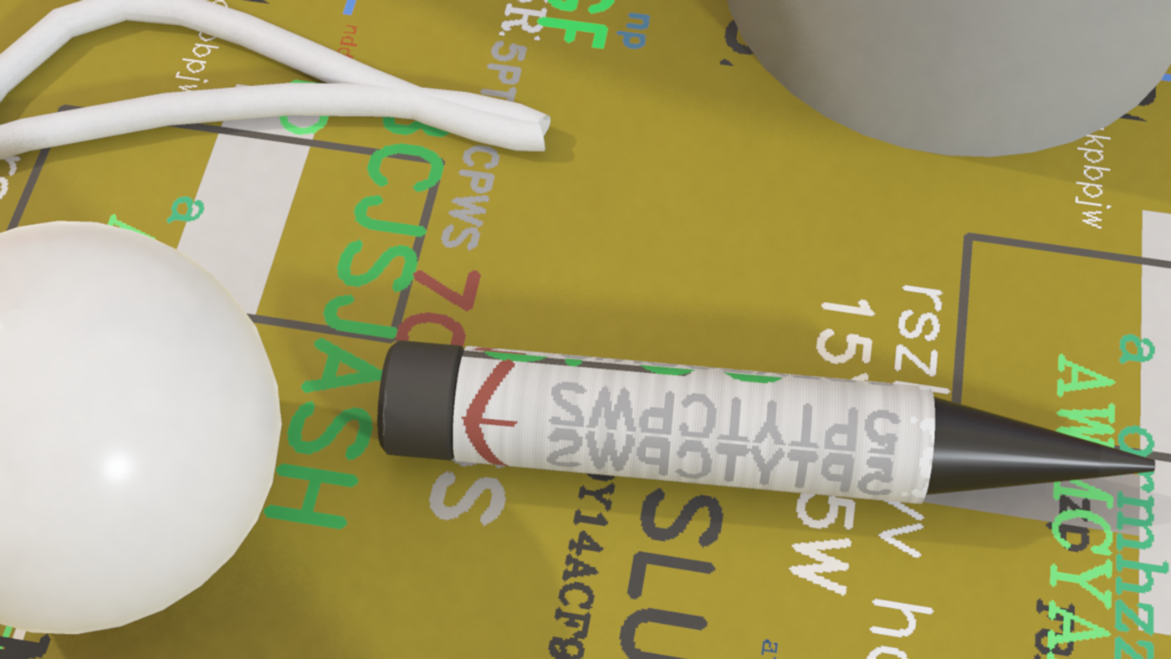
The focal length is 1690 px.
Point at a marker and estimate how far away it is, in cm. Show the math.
Location: (715, 426)
Opposite edges: (379, 395), (1155, 466)
Apparent span = √((1155 - 379)² + (466 - 395)²) = 779 px
True span ≈ 11.6 cm
Depth = focal length · true span / apparent span = 1690 · 11.6 / 779 = 25.2 cm
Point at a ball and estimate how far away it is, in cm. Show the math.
Location: (122, 426)
Opposite edges: (140, 234), (140, 617)
Apparent span = 617 - 234 = 383 px
True span ≈ 5.1 cm
Depth = focal length · true span / apparent span = 1690 · 5.1 / 383 = 22.5 cm
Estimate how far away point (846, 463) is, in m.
0.247
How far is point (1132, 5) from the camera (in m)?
0.265
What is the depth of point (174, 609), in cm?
25.1
